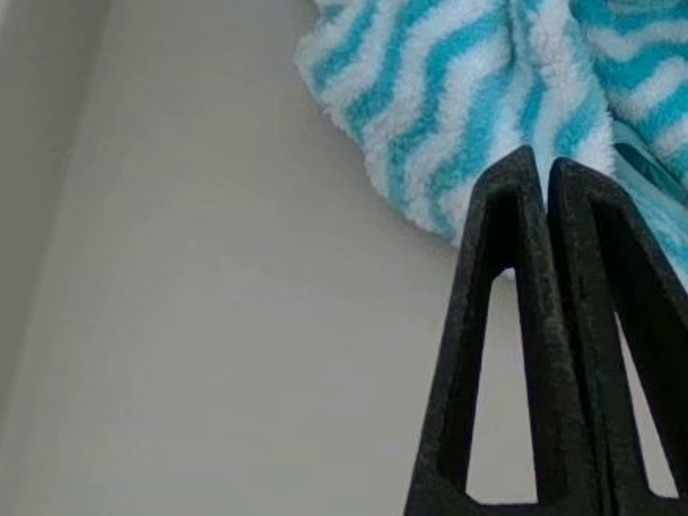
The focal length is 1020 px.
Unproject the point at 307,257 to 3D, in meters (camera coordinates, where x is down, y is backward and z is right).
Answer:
(-0.001, -0.318, -0.010)

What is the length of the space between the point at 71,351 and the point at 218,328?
4.3 centimetres

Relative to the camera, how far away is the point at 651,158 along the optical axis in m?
0.286

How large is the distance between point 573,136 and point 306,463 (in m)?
0.116

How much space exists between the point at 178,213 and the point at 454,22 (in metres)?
0.113

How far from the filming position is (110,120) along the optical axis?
351 mm

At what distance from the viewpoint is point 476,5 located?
26.2cm

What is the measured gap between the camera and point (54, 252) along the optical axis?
12.99 inches

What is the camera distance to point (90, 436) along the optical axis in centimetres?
30.0

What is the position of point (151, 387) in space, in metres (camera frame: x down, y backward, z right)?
(0.037, -0.304, -0.054)

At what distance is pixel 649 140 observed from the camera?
0.281 metres

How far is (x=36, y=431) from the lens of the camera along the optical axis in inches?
11.91

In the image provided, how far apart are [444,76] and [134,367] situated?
12.4 centimetres

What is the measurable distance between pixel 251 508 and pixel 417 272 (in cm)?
8.4

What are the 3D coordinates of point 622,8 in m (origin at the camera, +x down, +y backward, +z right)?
(-0.071, -0.278, 0.079)

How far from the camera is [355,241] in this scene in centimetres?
31.8

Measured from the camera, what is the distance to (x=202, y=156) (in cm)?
33.9
